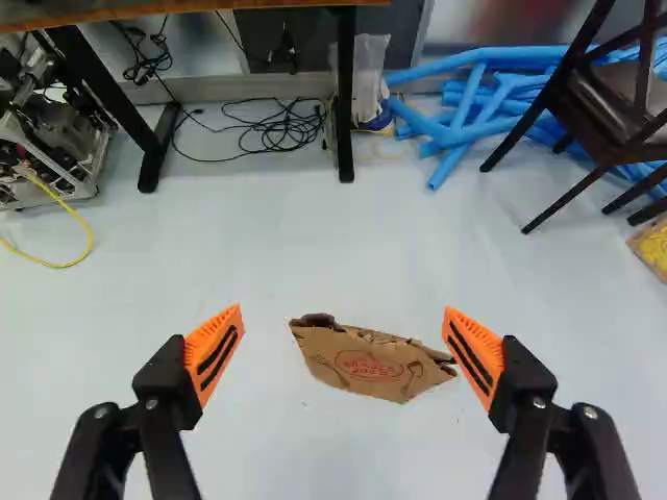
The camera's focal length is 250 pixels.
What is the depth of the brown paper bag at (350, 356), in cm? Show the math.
Actual size ≈ 33.3 cm
Opposite edges: (297, 340), (441, 383)
Apparent size = √((441 − 297)² + (383 − 340)²) = 150 px
Depth = focal length × actual size / apparent size = 250 × 33.3 / 150 = 55.5 cm
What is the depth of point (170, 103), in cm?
128.3
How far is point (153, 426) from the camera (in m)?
0.10
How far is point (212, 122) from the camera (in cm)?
125.8
